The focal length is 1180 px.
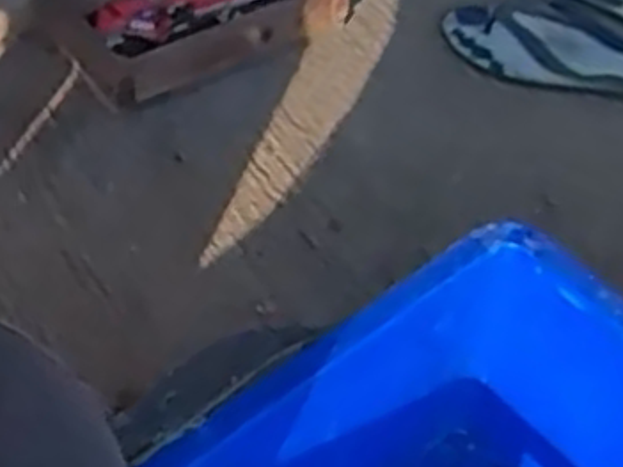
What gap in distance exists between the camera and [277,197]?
1104 millimetres

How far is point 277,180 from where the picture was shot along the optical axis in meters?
1.116

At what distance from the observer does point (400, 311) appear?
24.19 inches

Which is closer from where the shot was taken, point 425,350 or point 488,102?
point 425,350

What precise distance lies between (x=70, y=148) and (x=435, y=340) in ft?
1.828

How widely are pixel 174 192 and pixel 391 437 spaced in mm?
458

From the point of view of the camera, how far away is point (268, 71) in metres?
1.169

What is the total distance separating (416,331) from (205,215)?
1.551 feet

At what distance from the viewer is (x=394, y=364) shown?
655 mm

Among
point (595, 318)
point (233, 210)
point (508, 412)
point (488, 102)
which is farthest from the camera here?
point (488, 102)

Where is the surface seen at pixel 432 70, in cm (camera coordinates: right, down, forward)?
(12.3, -16.6, 120.7)

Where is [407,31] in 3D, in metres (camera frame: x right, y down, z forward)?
(0.102, -0.216, 1.269)

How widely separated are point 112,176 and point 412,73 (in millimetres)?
323

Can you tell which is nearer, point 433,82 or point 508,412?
point 508,412

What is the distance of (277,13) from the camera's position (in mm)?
1233

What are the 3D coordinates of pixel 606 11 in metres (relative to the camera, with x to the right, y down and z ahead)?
(0.320, -0.241, 1.294)

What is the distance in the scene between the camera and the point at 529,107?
118.2cm

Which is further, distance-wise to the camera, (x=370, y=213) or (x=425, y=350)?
(x=370, y=213)

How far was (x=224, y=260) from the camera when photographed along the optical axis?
1034mm

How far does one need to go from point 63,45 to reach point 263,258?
30.7 cm

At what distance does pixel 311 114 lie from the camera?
46.15 inches

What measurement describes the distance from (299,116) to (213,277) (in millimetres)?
224

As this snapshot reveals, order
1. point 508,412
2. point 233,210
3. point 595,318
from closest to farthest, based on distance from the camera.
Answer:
point 595,318 < point 508,412 < point 233,210
